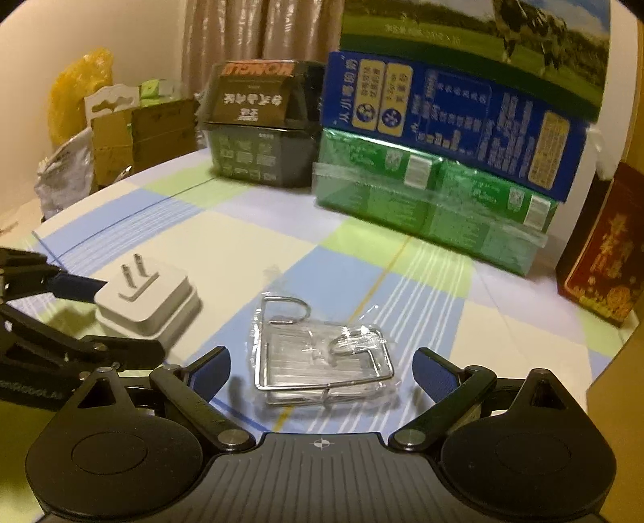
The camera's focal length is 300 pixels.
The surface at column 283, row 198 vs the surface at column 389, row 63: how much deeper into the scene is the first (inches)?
5.0 inches.
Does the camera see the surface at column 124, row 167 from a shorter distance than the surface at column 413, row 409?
nope
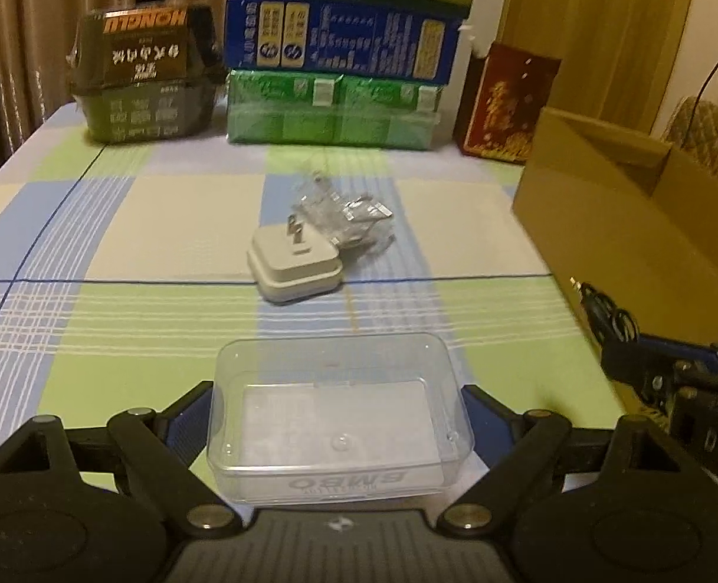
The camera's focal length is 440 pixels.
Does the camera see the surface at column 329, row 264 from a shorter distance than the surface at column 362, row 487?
nope
